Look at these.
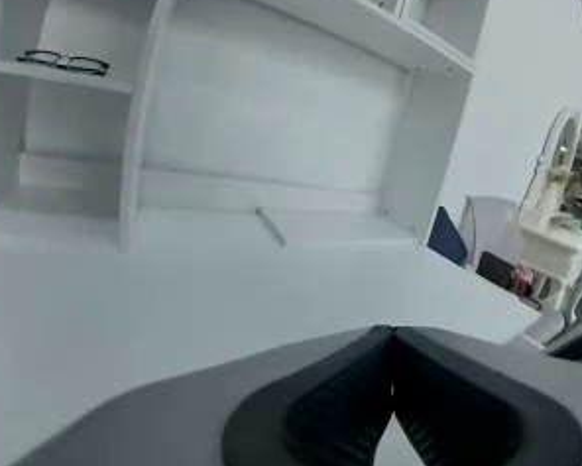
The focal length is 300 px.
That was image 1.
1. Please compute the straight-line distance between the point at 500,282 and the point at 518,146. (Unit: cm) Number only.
73.3
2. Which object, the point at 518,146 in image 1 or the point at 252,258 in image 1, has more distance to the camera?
point at 518,146 in image 1
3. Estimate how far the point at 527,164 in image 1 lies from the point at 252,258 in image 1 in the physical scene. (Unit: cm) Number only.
164.7
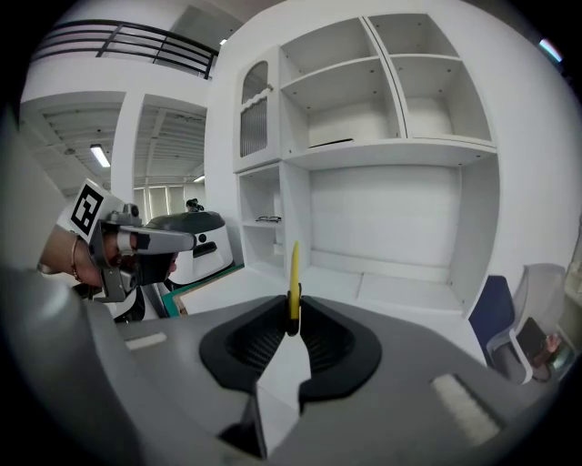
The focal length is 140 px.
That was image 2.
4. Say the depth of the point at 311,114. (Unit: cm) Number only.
59.2
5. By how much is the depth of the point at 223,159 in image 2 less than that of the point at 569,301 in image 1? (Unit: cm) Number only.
31.0
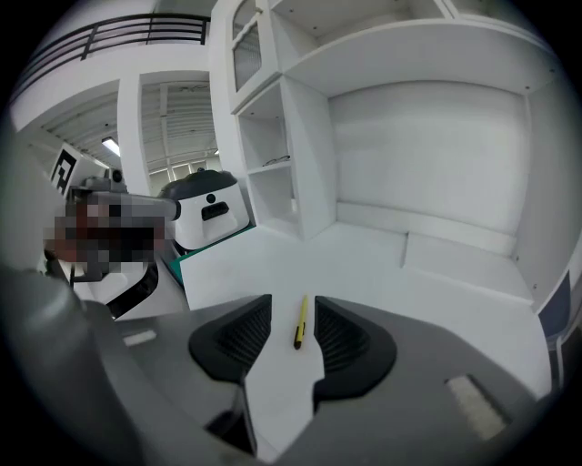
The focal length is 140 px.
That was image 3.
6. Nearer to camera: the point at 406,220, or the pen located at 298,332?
pen located at 298,332
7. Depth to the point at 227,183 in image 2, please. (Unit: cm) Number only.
109.8
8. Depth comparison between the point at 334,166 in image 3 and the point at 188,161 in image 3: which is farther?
point at 188,161 in image 3
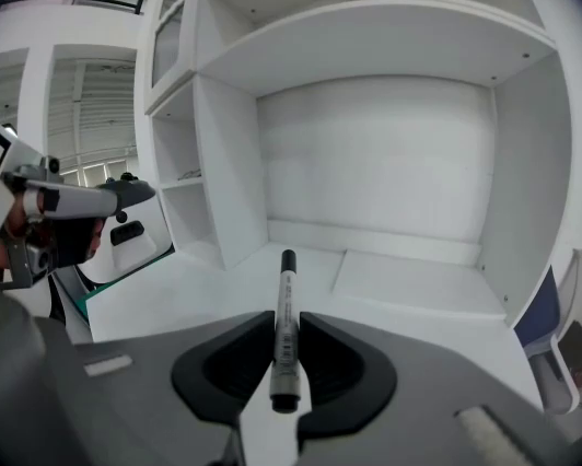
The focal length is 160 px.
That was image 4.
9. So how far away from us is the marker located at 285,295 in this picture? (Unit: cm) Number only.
12.3
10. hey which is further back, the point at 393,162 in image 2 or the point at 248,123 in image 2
point at 248,123 in image 2
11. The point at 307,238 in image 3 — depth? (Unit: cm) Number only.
45.4
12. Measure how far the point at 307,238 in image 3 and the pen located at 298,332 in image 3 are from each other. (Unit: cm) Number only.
30.3
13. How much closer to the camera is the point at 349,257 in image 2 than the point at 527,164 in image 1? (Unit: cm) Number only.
67.4
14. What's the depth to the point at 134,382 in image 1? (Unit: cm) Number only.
28.5
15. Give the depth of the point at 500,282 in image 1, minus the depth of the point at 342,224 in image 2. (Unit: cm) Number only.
49.2
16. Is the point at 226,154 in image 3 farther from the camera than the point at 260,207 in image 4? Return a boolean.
True
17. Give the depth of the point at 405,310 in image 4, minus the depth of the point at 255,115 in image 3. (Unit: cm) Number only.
-18.3
